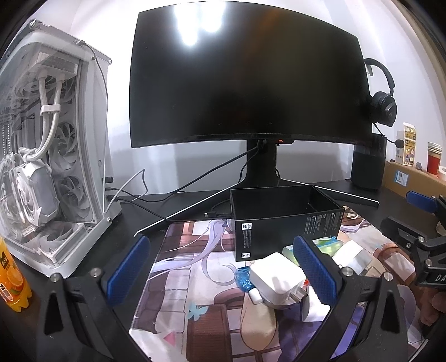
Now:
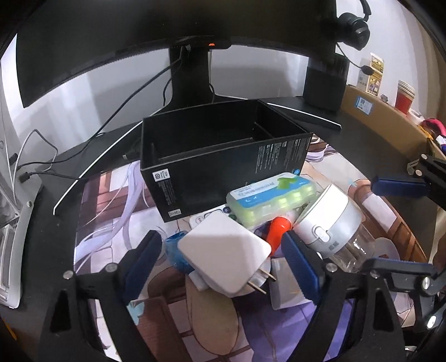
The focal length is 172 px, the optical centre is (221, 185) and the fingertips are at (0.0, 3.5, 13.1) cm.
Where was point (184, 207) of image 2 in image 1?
[253, 253]
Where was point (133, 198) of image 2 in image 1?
[213, 243]
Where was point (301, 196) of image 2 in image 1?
[331, 249]
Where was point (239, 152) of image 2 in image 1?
[294, 219]
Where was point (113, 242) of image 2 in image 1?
[192, 266]
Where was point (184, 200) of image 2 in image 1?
[253, 249]
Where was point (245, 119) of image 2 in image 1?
[301, 199]
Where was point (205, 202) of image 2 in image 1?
[267, 252]
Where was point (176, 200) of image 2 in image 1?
[250, 246]
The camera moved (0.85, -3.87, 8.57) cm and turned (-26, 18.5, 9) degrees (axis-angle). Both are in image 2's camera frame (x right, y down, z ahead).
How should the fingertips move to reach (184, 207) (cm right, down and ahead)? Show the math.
Same point in image 1: (253, 253)
Lens distortion: too large to triangulate
Depth ≈ 16.6 cm
Right of the camera ≈ -3.6 cm
Down from the camera ≈ 2.3 cm
Offset = (right, down, depth) − fingertips = (-3.6, 2.3, 16.6) − (0.0, 3.5, 13.1) = (-3.6, -1.2, 3.5) cm
Between the fingers? no
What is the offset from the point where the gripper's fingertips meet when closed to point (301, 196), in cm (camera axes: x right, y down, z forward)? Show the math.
Same point in image 1: (331, 249)
Lens distortion: too large to triangulate
Depth ≈ 14.3 cm
Right of the camera ≈ 7.2 cm
Down from the camera ≈ 1.1 cm
Offset = (right, down, depth) − fingertips = (7.2, 1.1, 14.3) − (0.0, 3.5, 13.1) = (7.2, -2.4, 1.2) cm
Between the fingers? no
